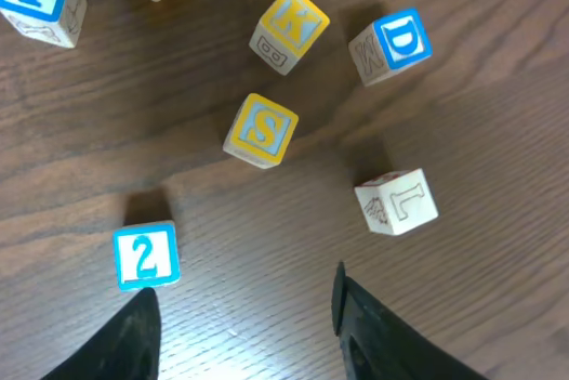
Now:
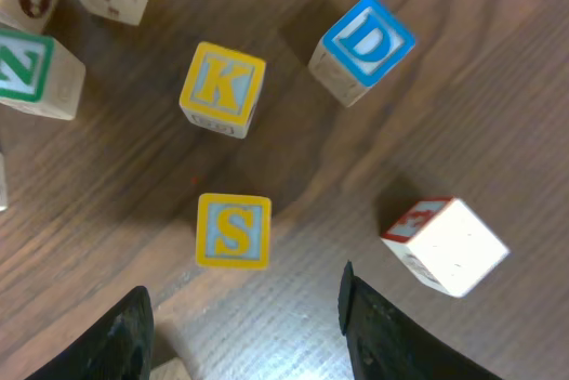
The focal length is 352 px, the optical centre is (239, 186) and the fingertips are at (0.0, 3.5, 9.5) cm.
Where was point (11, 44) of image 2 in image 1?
out of view
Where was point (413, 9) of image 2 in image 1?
[433, 37]
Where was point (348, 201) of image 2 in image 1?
[340, 154]
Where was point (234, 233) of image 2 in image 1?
[264, 130]
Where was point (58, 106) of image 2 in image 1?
out of view
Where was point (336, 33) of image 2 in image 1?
[385, 22]
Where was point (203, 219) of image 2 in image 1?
[246, 111]
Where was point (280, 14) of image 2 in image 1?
out of view
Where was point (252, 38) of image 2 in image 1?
[320, 3]
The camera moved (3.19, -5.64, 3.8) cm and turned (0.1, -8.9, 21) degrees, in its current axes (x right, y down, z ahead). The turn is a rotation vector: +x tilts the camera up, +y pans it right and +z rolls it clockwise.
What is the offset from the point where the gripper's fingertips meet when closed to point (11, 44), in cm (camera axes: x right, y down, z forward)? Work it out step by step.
Match in image 1: out of view, so can't triangulate
Depth by eye ≈ 15.1 cm
Right of the camera ≈ -9.9 cm
Down from the camera ≈ -6.2 cm
From the fingertips = (right, down, depth) − fingertips = (-9.9, -6.2, 15.1) − (0.0, 3.5, 9.5) = (-9.9, -9.7, 5.6) cm
Between the fingers? no
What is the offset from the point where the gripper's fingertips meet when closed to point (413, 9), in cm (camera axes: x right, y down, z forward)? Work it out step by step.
Match in image 1: (433, 37)
Lens distortion: small
Corrected for the turn = (433, 37) rotated by (-0.1, 8.9, -21) degrees = (434, -51)
Parallax in y = -51 − 9 = -60 px
Pixels from centre = -51 − 186 = -237 px
Depth = (focal length × move down − pixels from centre × move ahead) ÷ parallax = (352 × (-5.64) − (-237) × 3.8) ÷ (-60) = (-1985.28 − (-900.6)) ÷ (-60) = -1084.68 ÷ (-60) = 18.1 cm
Right of the camera ≈ 9.1 cm
Down from the camera ≈ -9.2 cm
From the fingertips = (right, down, depth) − fingertips = (9.1, -9.2, 18.1) − (0.0, 3.5, 9.5) = (9.1, -12.7, 8.6) cm
Between the fingers? no
